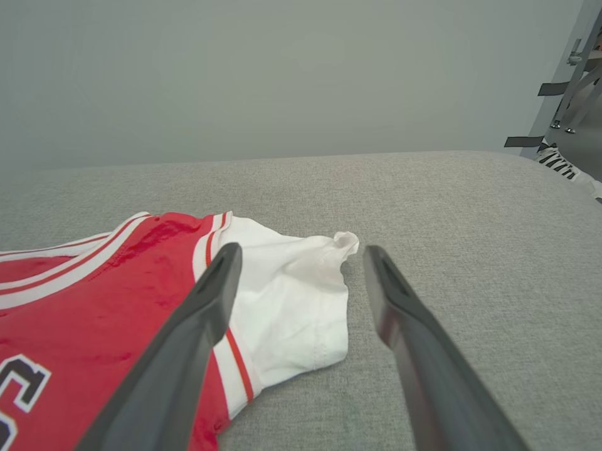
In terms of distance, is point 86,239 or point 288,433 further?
point 86,239

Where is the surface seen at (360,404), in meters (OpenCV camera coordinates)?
(0.030, 0.090, 0.155)

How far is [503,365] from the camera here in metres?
0.169

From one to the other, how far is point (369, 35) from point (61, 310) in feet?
1.627

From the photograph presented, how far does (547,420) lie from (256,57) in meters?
0.522

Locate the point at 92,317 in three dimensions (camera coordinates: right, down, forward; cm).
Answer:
(-11.6, 5.1, 16.6)

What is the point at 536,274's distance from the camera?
8.65 inches

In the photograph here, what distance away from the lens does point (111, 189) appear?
1.062ft

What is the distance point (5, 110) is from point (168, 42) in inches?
14.63

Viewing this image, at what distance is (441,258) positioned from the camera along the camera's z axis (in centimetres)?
23.1

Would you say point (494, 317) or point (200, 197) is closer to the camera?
point (494, 317)

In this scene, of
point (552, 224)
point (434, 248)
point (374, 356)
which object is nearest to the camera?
point (374, 356)

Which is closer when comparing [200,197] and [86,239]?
[86,239]

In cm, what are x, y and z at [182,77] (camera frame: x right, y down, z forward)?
(-19.5, -24.5, 50.0)

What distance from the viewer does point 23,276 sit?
8.27 inches

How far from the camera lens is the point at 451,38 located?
0.452 m

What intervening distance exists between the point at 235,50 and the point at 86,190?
0.305 m

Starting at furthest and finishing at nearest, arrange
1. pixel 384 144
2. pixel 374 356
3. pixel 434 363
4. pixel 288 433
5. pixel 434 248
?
pixel 384 144, pixel 434 248, pixel 374 356, pixel 288 433, pixel 434 363

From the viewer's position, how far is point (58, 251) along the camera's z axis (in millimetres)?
237

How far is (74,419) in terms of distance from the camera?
12.7 cm

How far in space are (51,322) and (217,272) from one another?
0.444 feet

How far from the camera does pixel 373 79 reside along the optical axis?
494mm

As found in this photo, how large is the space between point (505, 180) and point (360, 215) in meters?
0.175
